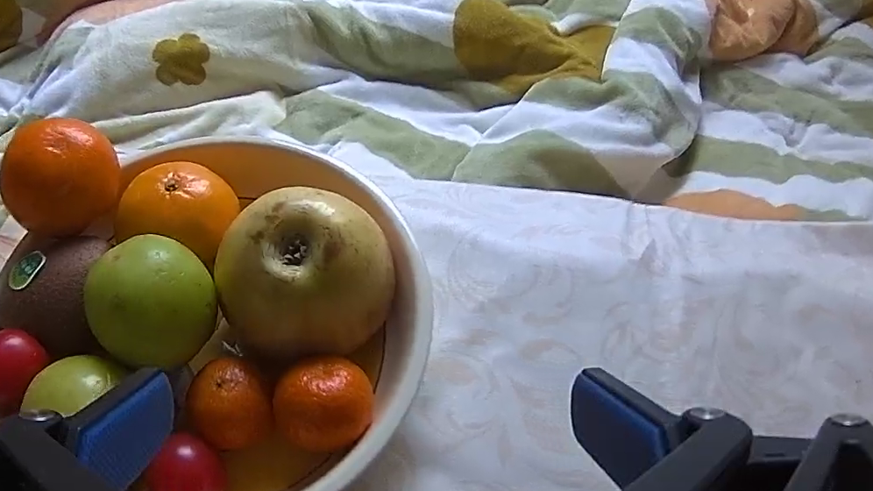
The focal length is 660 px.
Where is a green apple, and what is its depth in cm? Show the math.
Location: (151, 297)
Opposite edges: (103, 255), (198, 350)
Apparent span = sqrt((198 - 103)^2 + (350 - 255)^2) = 134 px
True span: about 5.0 cm
Depth = focal length * true span / apparent span = 660 * 5.0 / 134 = 24.6 cm
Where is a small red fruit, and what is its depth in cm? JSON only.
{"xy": [10, 357], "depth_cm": 22.5}
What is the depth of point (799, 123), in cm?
62.1
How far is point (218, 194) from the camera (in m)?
0.277
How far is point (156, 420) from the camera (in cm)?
12.0
